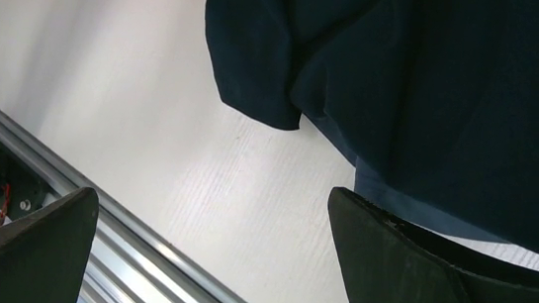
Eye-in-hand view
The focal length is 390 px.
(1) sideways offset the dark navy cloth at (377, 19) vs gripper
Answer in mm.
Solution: right 95
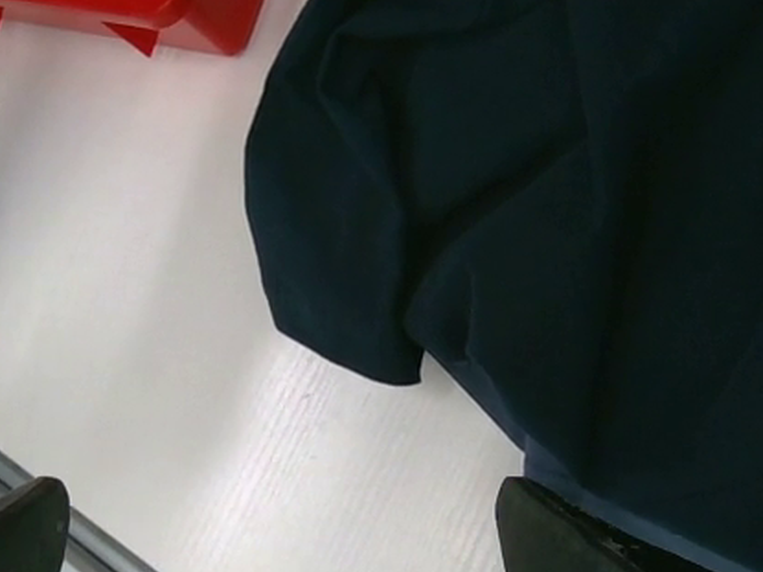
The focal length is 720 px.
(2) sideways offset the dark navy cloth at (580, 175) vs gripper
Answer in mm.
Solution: right 93
